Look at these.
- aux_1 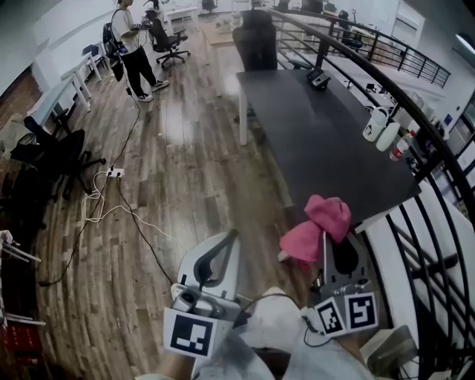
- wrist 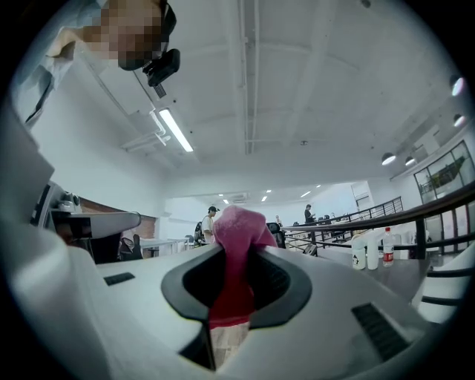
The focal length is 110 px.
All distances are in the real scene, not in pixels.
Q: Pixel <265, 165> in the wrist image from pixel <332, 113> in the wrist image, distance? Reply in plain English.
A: roughly 2.60 metres
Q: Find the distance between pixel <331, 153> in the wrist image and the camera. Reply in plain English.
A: 3.39 metres, roughly.
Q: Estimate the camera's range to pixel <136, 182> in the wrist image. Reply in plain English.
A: Roughly 2.37 metres from the viewpoint.
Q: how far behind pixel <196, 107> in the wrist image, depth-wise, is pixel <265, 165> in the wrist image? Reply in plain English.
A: 1.46 metres, approximately.
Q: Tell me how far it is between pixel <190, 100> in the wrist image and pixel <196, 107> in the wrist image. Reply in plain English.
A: Looks like 0.21 metres.
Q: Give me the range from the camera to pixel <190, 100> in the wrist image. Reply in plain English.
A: Around 1.81 metres.
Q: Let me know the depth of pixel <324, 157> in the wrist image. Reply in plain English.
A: Estimated at 3.38 metres.
